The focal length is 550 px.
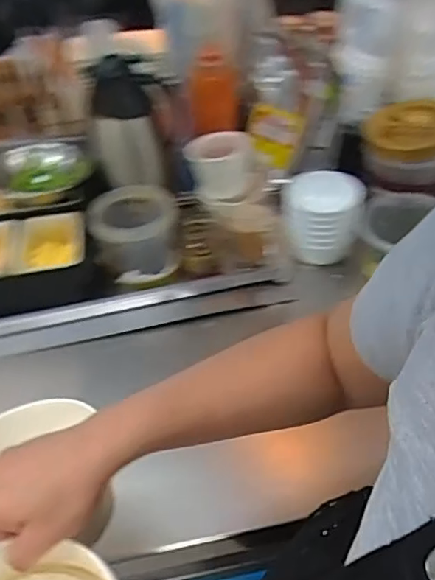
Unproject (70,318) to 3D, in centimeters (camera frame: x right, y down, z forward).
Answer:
(-21.1, 4.0, 79.0)

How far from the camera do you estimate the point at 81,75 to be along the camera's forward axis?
843 mm

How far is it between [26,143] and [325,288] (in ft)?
1.77

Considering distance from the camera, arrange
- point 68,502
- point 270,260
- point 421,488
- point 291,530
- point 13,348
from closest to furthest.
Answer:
point 421,488 → point 68,502 → point 291,530 → point 13,348 → point 270,260

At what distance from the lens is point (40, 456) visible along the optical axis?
14.92 inches

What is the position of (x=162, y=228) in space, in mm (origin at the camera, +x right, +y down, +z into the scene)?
(-80, -90, 798)

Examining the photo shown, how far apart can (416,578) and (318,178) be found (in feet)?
2.29

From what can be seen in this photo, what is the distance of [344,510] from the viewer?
0.46 meters

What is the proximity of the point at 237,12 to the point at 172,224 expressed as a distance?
36.2 centimetres

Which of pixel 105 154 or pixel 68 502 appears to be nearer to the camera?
pixel 68 502

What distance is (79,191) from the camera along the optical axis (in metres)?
0.84

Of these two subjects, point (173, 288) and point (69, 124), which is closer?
point (173, 288)

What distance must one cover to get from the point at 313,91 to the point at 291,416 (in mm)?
605

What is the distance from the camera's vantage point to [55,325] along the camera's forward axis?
786mm

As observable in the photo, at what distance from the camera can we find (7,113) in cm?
88.7

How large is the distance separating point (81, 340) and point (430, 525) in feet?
2.08

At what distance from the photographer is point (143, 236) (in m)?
0.79

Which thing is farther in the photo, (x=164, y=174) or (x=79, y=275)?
(x=164, y=174)

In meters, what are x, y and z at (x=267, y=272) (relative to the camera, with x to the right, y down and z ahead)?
(0.075, -0.026, 0.823)

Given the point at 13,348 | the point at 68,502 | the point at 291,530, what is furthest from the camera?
the point at 13,348

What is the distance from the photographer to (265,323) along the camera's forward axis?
0.80 metres

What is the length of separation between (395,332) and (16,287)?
603 mm

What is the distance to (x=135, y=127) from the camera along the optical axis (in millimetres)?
836
